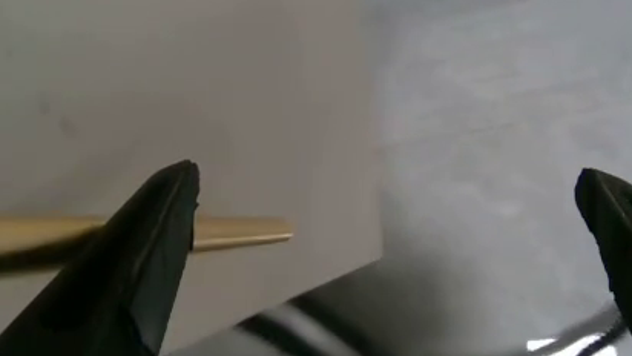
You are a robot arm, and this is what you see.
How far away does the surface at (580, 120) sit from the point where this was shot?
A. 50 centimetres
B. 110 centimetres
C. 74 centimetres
C

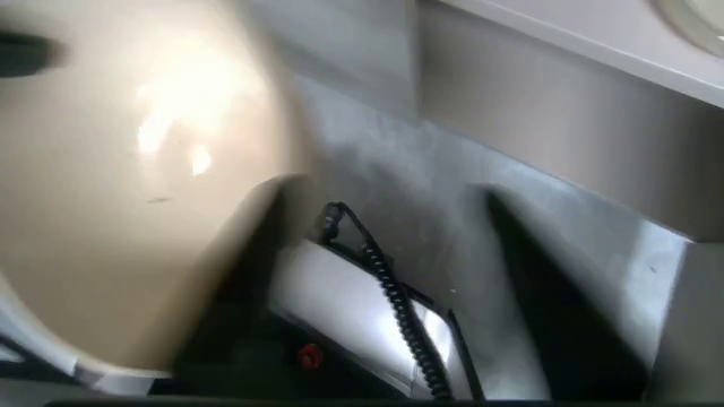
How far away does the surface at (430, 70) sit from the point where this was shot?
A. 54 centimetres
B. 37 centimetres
A

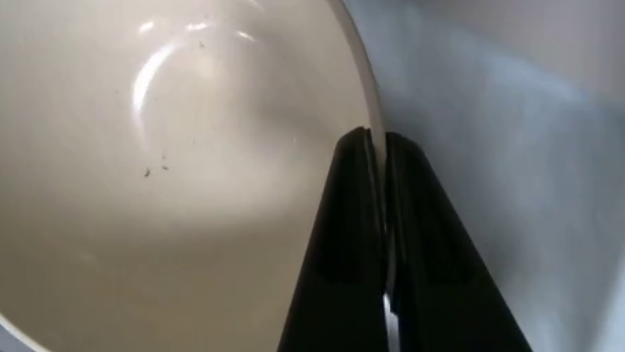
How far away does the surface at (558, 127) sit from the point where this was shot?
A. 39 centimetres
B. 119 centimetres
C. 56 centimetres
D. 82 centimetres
C

